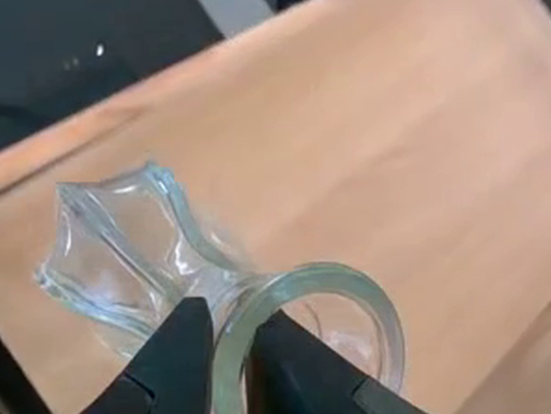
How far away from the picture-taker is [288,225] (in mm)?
282

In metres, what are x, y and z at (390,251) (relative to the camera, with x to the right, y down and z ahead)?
(0.054, 0.022, 0.306)

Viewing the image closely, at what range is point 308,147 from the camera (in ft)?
0.99

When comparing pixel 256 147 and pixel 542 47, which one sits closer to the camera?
pixel 256 147

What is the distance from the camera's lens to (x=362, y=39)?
340 mm

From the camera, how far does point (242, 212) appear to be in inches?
10.73

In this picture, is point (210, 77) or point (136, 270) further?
point (210, 77)

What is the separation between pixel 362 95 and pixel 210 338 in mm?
257

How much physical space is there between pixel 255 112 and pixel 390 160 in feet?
0.26

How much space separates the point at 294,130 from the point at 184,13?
131.2 centimetres

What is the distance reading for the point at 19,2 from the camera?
4.269 feet

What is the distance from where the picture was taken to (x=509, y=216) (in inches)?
13.81

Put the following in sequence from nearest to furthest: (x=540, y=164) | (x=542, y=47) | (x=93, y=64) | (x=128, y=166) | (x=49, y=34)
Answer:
(x=128, y=166) → (x=540, y=164) → (x=542, y=47) → (x=93, y=64) → (x=49, y=34)

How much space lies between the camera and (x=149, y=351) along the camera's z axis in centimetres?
8.2

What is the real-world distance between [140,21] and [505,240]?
1272mm

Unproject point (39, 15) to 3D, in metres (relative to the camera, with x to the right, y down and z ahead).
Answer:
(-0.536, -0.437, 1.311)

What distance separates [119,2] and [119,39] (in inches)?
4.17

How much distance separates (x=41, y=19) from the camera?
1.31 metres

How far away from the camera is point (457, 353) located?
12.06 inches

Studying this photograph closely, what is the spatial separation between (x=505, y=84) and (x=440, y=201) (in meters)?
0.10

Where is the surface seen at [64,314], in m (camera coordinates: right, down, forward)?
(-0.081, 0.041, 0.220)

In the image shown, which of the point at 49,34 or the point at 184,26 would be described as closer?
the point at 49,34

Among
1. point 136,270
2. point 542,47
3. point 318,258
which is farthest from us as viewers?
point 542,47
